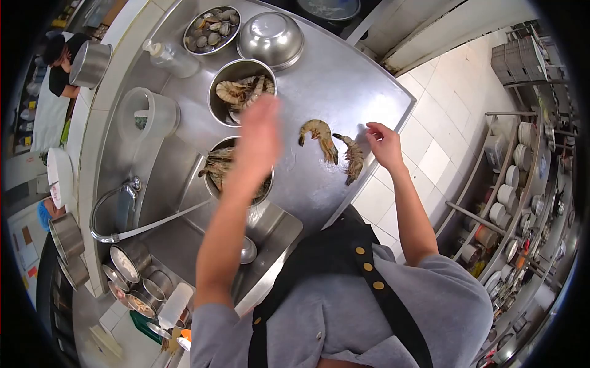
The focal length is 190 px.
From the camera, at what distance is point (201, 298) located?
0.259 m

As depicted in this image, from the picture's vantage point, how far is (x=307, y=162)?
49.6 centimetres

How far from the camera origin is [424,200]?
1.438 meters

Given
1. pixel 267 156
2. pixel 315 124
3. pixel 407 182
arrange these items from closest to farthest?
pixel 267 156
pixel 407 182
pixel 315 124

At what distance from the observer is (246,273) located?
83.0cm

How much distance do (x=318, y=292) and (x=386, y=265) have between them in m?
0.123

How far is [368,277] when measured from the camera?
227 mm

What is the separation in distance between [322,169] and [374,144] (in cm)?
15.5

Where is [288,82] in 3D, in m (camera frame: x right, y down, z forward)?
(-0.021, -0.251, 0.451)

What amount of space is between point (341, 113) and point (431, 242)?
394 mm

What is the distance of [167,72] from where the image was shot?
0.393 m

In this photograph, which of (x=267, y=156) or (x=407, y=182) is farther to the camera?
(x=407, y=182)

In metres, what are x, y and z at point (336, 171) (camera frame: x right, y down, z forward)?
(0.107, -0.021, 0.500)

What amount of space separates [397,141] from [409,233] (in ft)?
0.674

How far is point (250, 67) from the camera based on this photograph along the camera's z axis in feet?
1.306

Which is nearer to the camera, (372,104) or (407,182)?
(407,182)

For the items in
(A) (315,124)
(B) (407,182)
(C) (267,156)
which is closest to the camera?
(C) (267,156)

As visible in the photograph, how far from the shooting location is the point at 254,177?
275mm

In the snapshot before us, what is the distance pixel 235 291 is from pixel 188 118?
2.357 ft

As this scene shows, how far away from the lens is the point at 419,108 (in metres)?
1.239

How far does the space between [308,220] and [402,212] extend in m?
0.261

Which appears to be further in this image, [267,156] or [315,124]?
[315,124]

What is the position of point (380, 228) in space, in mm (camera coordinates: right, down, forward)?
(650, 388, 1343)
